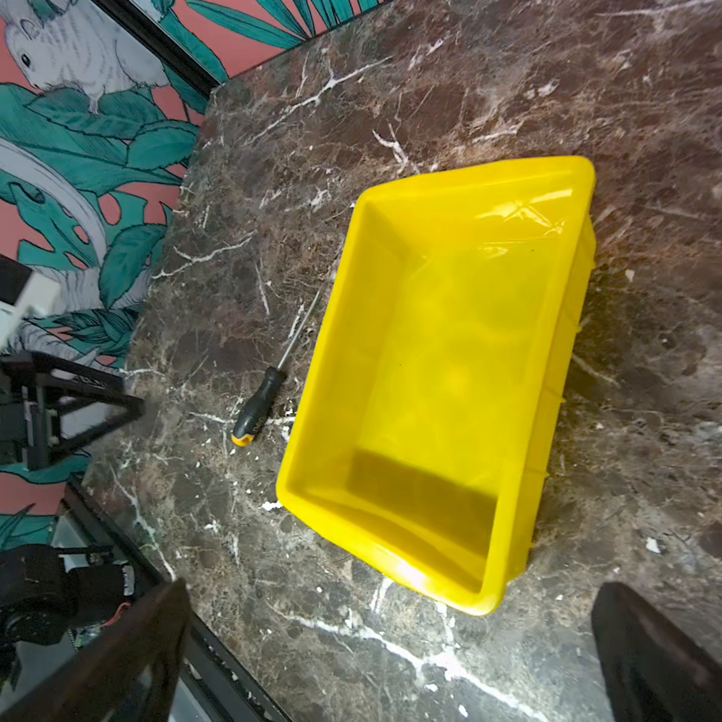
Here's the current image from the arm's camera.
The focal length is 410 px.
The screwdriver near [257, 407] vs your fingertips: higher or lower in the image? higher
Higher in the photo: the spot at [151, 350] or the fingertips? the spot at [151, 350]
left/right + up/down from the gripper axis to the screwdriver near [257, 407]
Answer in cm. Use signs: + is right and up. [-13.1, -13.5]
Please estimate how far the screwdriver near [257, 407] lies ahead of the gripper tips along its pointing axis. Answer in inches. 11.9
